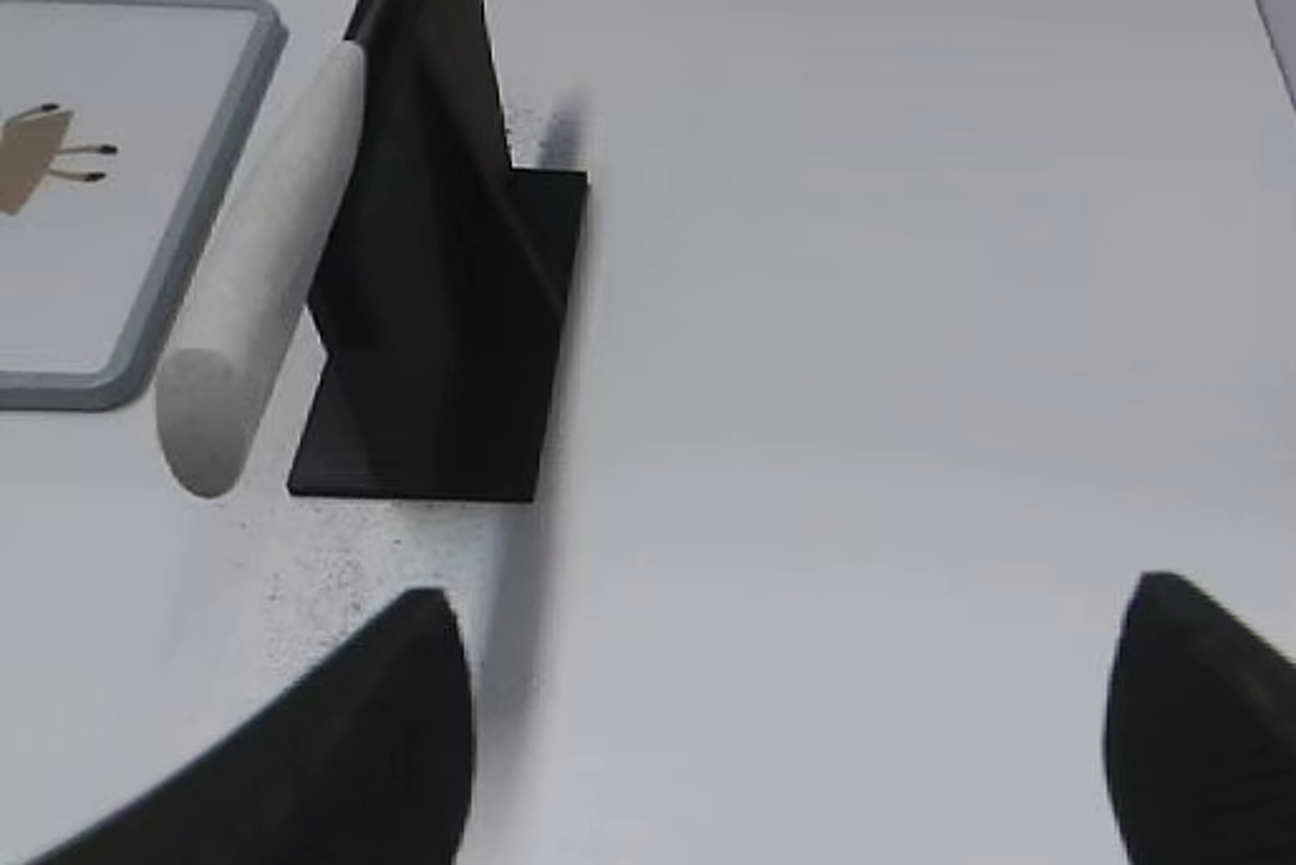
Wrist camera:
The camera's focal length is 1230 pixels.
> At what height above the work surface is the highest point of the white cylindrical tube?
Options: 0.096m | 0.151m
0.151m
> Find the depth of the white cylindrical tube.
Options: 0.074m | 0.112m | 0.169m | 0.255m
0.255m
